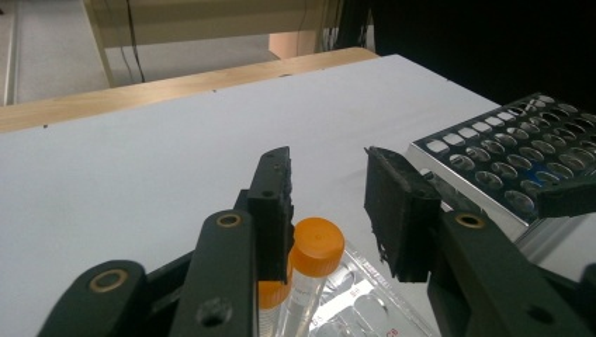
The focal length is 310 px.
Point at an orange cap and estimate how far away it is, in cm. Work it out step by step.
Location: (316, 249)
Endpoints: (311, 275), (323, 219)
Size in the image = √((323 − 311)² + (275 − 219)²) = 57 px
Actual size ≈ 2.0 cm
Distance from the camera = focal length × actual size ÷ size in the image = 310 × 2.0 ÷ 57 = 10.9 cm
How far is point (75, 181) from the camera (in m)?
0.28
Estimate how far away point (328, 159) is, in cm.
34.1
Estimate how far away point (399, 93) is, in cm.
48.7
